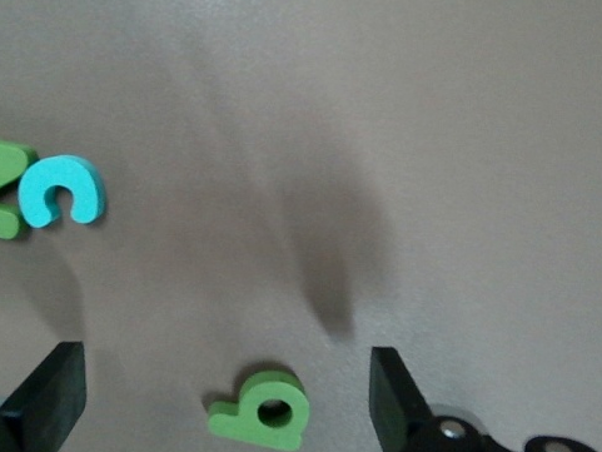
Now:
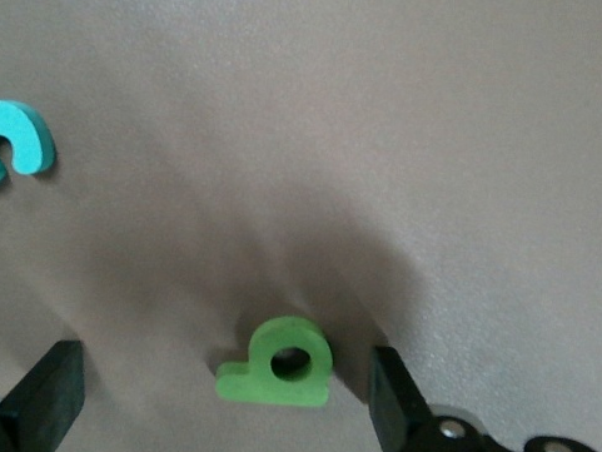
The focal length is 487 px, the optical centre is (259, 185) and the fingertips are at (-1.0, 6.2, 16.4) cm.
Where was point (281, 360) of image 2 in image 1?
[266, 408]
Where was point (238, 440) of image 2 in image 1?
out of view
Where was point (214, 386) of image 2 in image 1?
[206, 421]
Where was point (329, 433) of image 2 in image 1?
out of view
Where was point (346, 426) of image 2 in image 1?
out of view
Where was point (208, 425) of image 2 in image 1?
out of view
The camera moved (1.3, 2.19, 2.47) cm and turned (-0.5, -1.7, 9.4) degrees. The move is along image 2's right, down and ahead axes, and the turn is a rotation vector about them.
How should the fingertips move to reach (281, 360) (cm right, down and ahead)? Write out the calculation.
In image 1: (266, 408)
Lens distortion: small
Corrected for the turn = (266, 408) rotated by (0.5, 1.7, -9.4) degrees = (316, 398)
Disparity in y = 398 - 360 = 38 px
Pixels from centre = 398 - 185 = 213 px
Depth = (focal length * move down - pixels from centre * move ahead) / disparity = (487 * 2.19 - 213 * 2.47) / 38 = (1066.53 - 526.11) / 38 = 540.42 / 38 = 14.2 cm
Right of the camera = (x - centre x) * depth / focal length = (281 - 259) * 14.2 / 487 = 0.6 cm
Down from the camera = (y - centre y) * depth / focal length = (360 - 185) * 14.2 / 487 = 5.1 cm
From the fingertips = (right, down, depth) - fingertips = (0.6, 5.1, 14.2) - (-1.0, 6.2, 16.4) = (1.6, -1.1, -2.2) cm
Between the fingers? maybe
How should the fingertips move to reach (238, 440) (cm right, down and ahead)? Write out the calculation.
In image 1: out of view, so can't triangulate
Depth ≈ 14.8 cm
Right of the camera = (x - centre x) * depth / focal length = (238 - 259) * 14.8 / 487 = -0.6 cm
Down from the camera = (y - centre y) * depth / focal length = (440 - 185) * 14.8 / 487 = 7.7 cm
From the fingertips = (right, down, depth) - fingertips = (-0.6, 7.7, 14.8) - (-1.0, 6.2, 16.4) = (0.4, 1.5, -1.6) cm
Between the fingers? maybe
